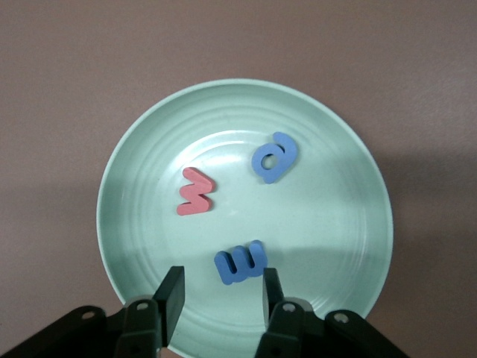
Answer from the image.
Aligning with the blue E-shaped letter near (240, 261). Lateral correction? Vertical correction, in millimeters? Reply in plain English.

It needs 10 mm to the right and 0 mm up.

What's the remaining forward stroke to the blue a-like letter near (276, 158), in millimeters? Reply in plain English.

Something like 43 mm.

Would the gripper have to move left or right to meet the blue a-like letter near (276, 158)? Reply in plain English.

The answer is right.

Looking down the gripper's axis, how far ahead of the tips is the blue E-shaped letter near (240, 261), in millimeters? Reply in plain English.

47 mm forward.

